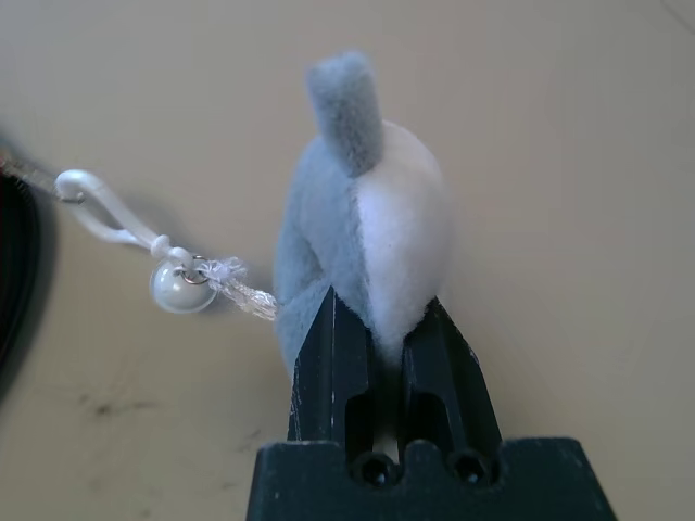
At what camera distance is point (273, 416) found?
157 mm

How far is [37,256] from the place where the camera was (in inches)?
5.77

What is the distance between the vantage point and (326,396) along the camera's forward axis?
7.9 cm

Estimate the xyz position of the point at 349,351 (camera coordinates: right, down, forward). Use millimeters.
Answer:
(2, 18, 87)

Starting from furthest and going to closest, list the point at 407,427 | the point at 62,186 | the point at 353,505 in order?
the point at 62,186 → the point at 407,427 → the point at 353,505

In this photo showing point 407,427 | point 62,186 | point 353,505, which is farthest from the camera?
point 62,186

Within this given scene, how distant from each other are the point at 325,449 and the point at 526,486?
28mm

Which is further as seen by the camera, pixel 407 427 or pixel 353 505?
pixel 407 427

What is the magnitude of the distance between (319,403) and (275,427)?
0.088 meters

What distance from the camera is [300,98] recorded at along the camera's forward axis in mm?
191

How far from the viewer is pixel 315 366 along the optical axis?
3.42 inches

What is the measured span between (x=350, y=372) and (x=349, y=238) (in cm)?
3.0

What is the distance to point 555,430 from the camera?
0.596 feet

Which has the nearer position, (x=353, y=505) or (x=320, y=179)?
(x=353, y=505)

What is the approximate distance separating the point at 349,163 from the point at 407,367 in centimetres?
4.8

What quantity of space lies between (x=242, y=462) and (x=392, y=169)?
4.58 inches

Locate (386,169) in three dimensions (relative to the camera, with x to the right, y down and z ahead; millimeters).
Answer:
(11, -22, 101)

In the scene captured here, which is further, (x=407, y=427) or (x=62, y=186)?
(x=62, y=186)

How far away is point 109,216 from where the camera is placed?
0.502 ft

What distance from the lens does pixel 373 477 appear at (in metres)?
0.064

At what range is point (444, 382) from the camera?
8.2cm

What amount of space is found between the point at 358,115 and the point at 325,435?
0.219 feet

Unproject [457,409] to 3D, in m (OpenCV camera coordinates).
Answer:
(0.021, 0.027, 0.077)
